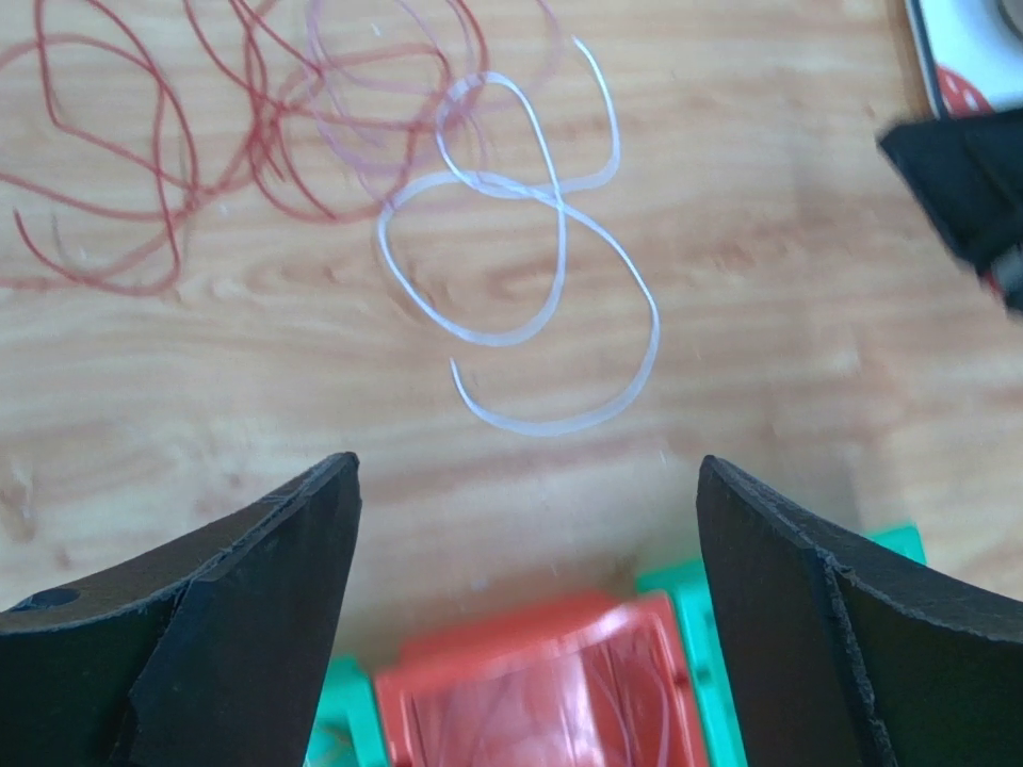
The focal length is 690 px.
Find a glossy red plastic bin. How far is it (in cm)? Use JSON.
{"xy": [548, 685], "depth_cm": 34.1}
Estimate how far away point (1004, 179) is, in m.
0.23
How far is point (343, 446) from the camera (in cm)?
33.5
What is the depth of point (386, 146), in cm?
35.4
